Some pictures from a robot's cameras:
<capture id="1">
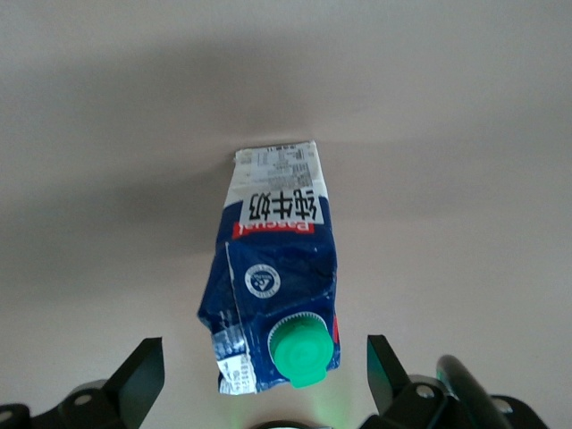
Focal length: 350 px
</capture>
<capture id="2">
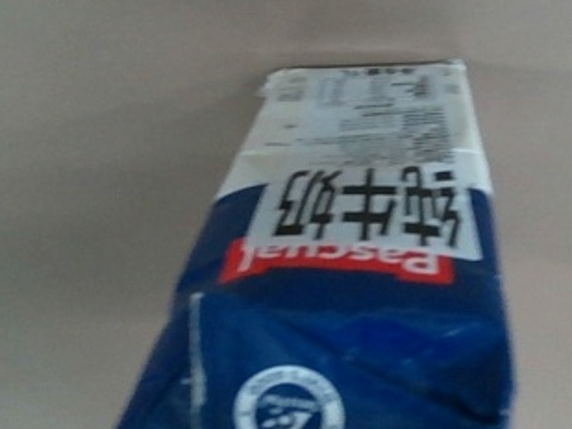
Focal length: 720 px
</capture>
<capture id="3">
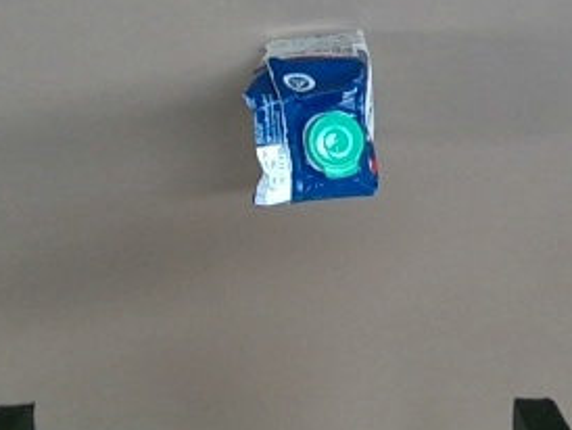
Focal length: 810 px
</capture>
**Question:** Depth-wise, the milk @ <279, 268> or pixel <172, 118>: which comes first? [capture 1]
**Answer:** the milk @ <279, 268>

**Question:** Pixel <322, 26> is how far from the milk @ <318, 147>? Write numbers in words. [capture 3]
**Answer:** two hundred ten millimetres

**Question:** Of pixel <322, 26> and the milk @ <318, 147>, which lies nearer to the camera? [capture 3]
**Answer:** the milk @ <318, 147>

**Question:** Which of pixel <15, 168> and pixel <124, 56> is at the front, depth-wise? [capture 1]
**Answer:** pixel <124, 56>

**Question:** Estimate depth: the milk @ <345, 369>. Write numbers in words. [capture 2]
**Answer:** one hundred twenty-four millimetres

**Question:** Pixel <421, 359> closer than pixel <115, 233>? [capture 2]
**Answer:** yes

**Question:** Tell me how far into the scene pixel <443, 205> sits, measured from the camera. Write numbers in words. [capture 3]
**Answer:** six hundred fifty-four millimetres

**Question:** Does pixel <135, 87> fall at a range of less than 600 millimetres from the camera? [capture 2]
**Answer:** yes

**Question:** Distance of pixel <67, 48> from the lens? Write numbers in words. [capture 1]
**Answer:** two hundred seventy-seven millimetres

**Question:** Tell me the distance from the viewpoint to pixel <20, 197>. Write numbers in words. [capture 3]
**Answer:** six hundred sixty-two millimetres

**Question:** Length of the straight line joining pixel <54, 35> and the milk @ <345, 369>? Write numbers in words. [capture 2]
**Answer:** two hundred thirteen millimetres

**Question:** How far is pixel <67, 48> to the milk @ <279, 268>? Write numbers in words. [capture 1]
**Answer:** two hundred fifty-eight millimetres

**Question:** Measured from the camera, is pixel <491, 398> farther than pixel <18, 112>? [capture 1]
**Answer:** no

